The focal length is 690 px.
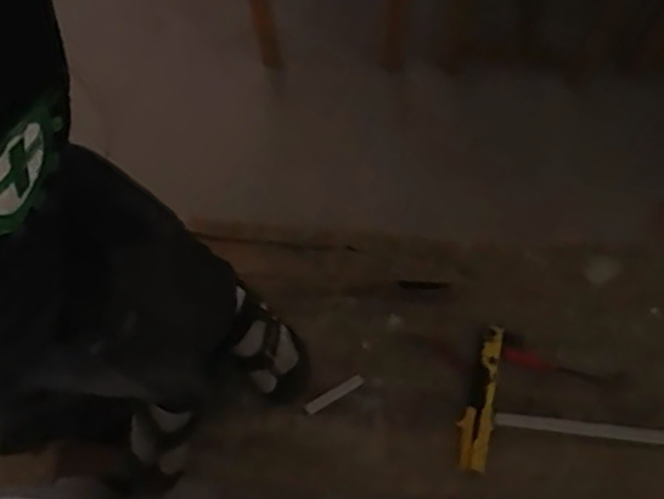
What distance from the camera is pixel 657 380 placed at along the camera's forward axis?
1.194m

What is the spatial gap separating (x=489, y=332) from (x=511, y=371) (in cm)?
7.6

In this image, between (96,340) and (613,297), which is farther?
(613,297)

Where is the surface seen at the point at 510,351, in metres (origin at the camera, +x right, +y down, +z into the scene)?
(0.308, 0.176, 1.186)

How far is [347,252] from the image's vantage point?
1.313 meters

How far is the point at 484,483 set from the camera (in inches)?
46.02

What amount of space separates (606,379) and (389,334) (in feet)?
1.261

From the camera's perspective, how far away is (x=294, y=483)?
4.061 feet

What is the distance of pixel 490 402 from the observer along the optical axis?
1173 mm

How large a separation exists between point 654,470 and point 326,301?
630 mm

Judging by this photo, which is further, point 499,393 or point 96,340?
point 499,393

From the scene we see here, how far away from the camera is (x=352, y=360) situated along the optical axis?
4.024ft

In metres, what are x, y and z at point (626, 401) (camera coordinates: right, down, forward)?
(0.511, 0.263, 1.184)

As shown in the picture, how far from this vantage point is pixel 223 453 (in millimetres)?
1218

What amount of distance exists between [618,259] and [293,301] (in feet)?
1.940

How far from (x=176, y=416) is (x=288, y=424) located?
0.610 feet

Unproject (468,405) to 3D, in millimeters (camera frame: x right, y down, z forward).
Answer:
(233, 266, 1174)

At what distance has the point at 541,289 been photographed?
48.08 inches

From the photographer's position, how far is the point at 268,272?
4.239 feet

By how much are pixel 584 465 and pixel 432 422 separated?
10.65 inches
